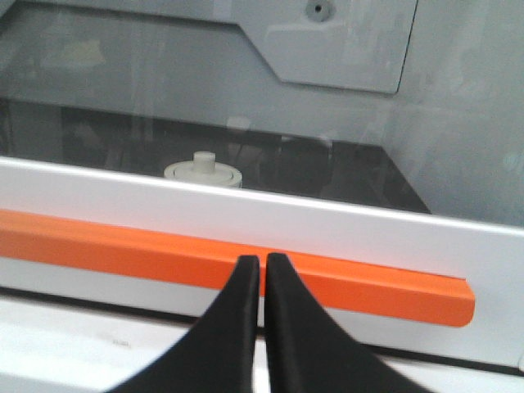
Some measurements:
**How far must the jaws travel forward to reach the level of the orange bar located at x=352, y=286?
a: 0.066 metres b: 0.110 metres c: 0.300 metres d: 0.182 metres**
b

**What vertical offset, in the gripper frame, lies between the orange bar located at x=352, y=286 and the gripper's approach axis?
a: down 0.078 metres b: up 0.078 metres**
a

**The gripper must shift which way to line up with the orange bar located at x=352, y=286, left or right?
a: left b: right**
b

